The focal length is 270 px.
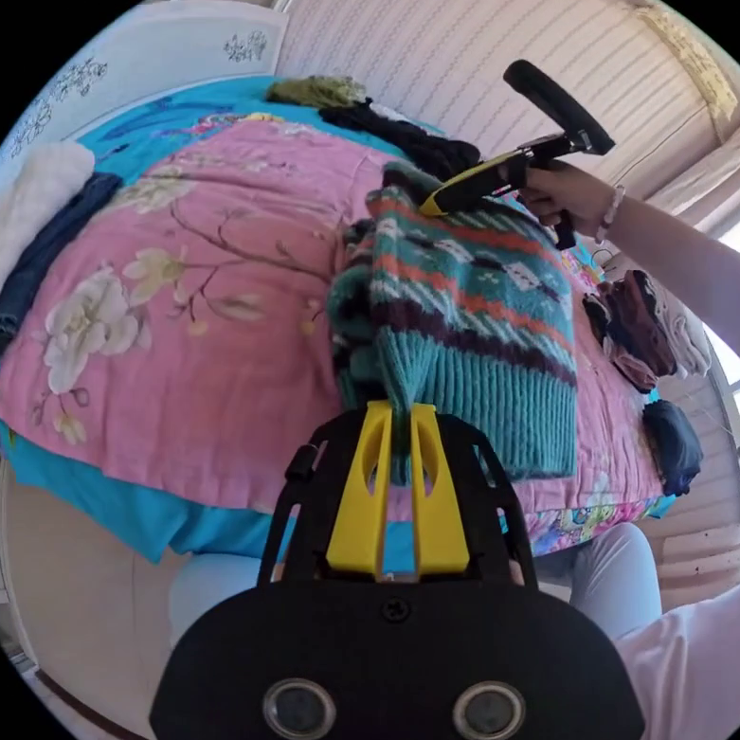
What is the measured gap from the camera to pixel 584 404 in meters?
0.346

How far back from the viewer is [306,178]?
0.345m

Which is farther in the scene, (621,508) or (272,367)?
(621,508)

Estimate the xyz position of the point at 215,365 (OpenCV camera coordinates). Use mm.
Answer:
(-113, -6, 180)

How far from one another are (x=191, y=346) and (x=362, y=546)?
7.43 inches

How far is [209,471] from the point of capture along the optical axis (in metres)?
0.156

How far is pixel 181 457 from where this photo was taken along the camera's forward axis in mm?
151

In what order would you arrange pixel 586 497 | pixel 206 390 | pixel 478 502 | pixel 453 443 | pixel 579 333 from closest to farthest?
pixel 478 502, pixel 453 443, pixel 206 390, pixel 586 497, pixel 579 333

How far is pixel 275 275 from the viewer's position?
0.765ft

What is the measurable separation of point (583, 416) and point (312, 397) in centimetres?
40.2

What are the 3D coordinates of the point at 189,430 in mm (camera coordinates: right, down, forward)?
(-124, 37, 158)

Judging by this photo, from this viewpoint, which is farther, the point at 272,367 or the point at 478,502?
the point at 272,367

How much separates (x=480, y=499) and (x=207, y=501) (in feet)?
0.573

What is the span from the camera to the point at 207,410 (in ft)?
0.547

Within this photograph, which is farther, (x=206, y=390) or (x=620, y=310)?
(x=620, y=310)

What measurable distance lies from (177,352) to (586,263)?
56.41 inches

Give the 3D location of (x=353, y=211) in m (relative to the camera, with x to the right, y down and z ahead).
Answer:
(-0.027, -0.214, 0.332)

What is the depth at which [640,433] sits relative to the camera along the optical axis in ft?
1.406

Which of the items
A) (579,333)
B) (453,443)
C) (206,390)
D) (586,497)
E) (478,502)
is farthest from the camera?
(579,333)

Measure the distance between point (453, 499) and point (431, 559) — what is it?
2.0cm

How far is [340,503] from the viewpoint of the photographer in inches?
2.83

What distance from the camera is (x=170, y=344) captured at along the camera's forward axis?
17.2 centimetres

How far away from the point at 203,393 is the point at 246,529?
0.102m
